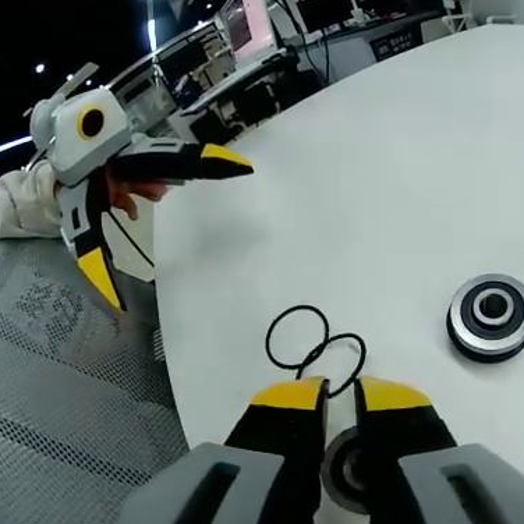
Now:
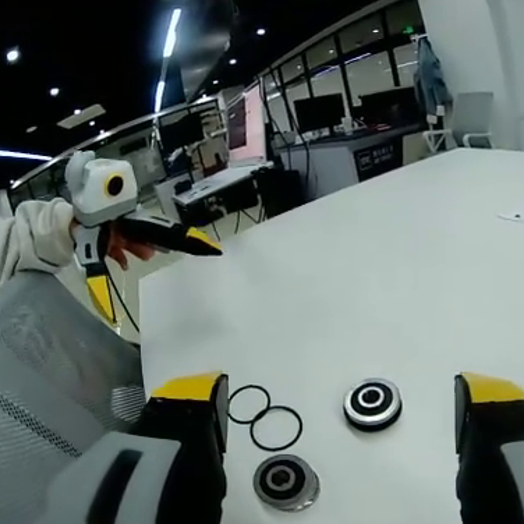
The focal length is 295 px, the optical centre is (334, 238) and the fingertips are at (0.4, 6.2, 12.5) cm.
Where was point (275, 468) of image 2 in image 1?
[351, 455]
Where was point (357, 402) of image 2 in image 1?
[472, 316]
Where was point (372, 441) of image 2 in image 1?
[496, 377]
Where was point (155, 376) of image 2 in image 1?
[176, 321]
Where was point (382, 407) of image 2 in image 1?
[513, 322]
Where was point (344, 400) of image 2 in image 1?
[450, 315]
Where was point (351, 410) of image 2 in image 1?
[464, 330]
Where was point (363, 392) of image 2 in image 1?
[479, 299]
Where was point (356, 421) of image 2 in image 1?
[471, 348]
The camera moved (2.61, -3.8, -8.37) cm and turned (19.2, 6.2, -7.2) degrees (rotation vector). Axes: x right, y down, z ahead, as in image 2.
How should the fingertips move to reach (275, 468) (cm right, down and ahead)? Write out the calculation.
Match in image 1: (351, 455)
Lens distortion: too large to triangulate
Depth ≈ 14.6 cm
Right of the camera ≈ -3.9 cm
Down from the camera ≈ 15.0 cm
Offset = (right, down, depth) - fingertips = (-3.9, 15.0, 14.6) - (0.4, 6.2, 12.5) = (-4.3, 8.8, 2.1) cm
Between the fingers? no
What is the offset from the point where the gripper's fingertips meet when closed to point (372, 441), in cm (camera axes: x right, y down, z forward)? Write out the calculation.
Match in image 1: (496, 377)
Lens distortion: too large to triangulate
Depth ≈ 17.3 cm
Right of the camera ≈ 2.7 cm
Down from the camera ≈ 14.5 cm
Offset = (right, down, depth) - fingertips = (2.7, 14.5, 17.3) - (0.4, 6.2, 12.5) = (2.3, 8.3, 4.8) cm
Between the fingers? no
